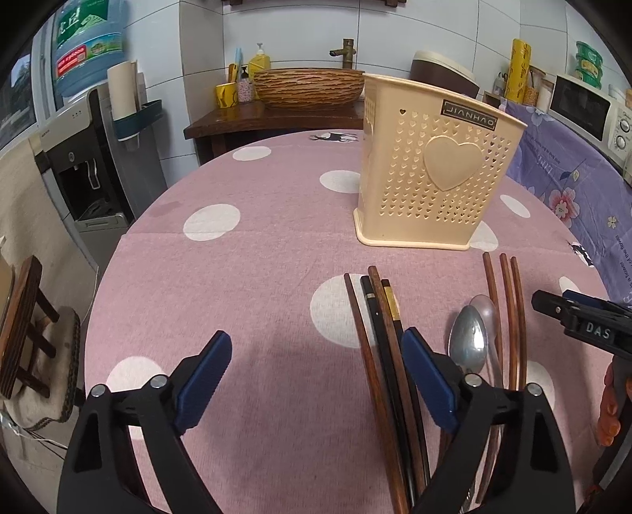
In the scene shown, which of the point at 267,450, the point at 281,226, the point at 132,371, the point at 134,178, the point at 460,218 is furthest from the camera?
the point at 134,178

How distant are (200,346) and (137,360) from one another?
61 mm

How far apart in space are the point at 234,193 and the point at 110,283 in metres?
0.20

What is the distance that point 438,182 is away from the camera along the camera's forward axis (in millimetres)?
176

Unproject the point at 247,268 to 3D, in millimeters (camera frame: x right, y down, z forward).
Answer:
(-62, 2, 211)

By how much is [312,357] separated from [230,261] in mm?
118

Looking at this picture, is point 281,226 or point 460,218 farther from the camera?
point 281,226

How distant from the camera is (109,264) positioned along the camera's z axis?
0.685ft

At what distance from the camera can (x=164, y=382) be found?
0.07 meters

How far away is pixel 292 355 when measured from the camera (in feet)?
0.52

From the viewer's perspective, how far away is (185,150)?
70.3 cm

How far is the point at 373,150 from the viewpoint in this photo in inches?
6.56

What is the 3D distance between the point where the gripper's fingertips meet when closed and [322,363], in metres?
0.04

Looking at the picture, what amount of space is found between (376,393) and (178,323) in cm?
15.8

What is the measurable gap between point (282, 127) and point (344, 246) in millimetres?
558

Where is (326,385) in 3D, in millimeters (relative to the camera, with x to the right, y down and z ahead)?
(6, 78, 145)

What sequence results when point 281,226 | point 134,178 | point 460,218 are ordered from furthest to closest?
point 134,178 > point 281,226 > point 460,218

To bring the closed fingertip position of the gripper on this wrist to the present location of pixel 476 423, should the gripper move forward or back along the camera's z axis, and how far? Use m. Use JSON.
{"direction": "back", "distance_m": 0.082}

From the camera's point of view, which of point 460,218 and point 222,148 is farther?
point 222,148

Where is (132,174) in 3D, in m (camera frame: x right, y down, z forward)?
(-0.587, -0.288, 0.565)

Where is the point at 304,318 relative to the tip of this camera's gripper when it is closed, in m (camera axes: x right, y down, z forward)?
(-0.009, 0.005, 0.048)

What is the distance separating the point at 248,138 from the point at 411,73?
73.5 cm

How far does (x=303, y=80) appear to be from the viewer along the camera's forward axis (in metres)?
0.54

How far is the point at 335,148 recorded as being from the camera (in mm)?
410

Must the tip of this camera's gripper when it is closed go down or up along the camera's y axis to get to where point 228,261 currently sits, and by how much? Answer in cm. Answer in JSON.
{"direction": "up", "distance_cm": 3.9}

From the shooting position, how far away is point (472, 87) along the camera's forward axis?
62.3cm

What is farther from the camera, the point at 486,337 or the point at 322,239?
the point at 322,239
